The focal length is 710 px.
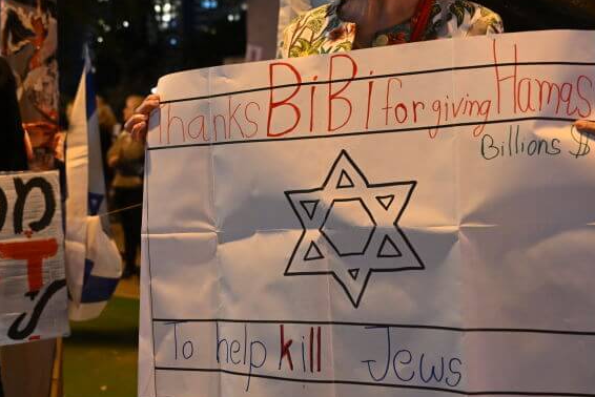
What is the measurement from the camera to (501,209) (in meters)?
1.51

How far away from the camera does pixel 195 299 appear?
176cm

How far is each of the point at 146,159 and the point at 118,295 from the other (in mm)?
5205

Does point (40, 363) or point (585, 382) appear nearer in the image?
point (585, 382)

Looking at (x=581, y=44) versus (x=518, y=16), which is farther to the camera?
(x=518, y=16)

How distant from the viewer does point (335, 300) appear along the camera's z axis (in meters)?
1.63

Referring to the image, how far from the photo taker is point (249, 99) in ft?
5.61

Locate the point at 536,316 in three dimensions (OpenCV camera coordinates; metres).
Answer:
(0.48, 0.24, 1.50)

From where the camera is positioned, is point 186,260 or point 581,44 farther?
point 186,260

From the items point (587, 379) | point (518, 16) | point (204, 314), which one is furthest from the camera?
point (518, 16)

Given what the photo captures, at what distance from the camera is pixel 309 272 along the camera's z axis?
5.42 ft

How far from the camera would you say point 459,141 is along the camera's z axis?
1544 mm

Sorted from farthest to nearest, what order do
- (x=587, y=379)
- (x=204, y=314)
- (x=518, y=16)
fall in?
(x=518, y=16)
(x=204, y=314)
(x=587, y=379)

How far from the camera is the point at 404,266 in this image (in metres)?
1.58

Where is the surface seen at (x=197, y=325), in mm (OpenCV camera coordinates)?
(-250, 312, 1760)

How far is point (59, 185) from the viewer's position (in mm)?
2439

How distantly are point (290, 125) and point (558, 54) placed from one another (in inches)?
23.4

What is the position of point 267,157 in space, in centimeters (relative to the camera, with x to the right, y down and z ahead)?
(-7, -10, 169)

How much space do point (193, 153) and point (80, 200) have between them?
1.14 m

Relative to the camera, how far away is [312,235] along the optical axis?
1.65 meters

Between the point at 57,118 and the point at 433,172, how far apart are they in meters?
2.15

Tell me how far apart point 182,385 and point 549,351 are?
0.85 meters

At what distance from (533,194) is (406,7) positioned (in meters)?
0.57
